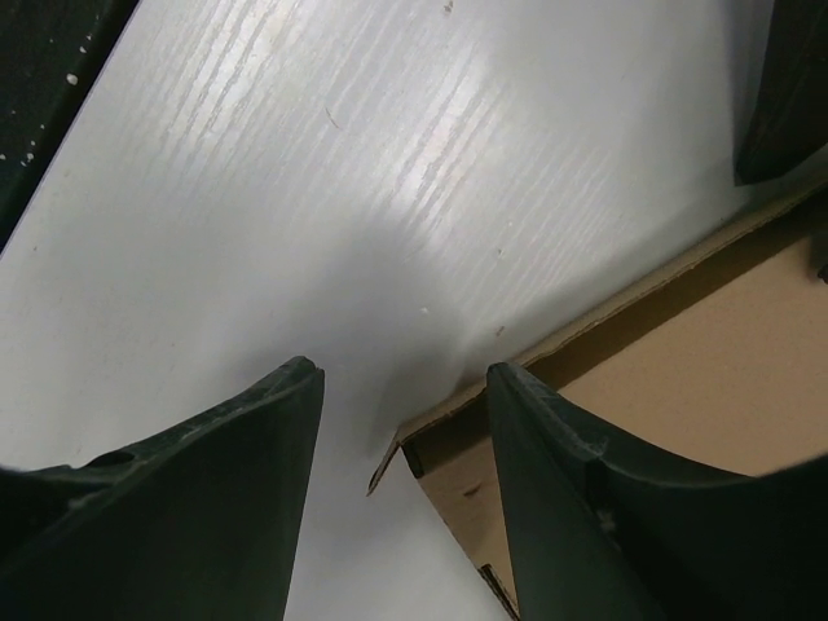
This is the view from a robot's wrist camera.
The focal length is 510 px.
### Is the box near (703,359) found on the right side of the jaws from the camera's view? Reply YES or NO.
YES

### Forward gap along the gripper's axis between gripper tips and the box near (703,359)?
0.9 cm

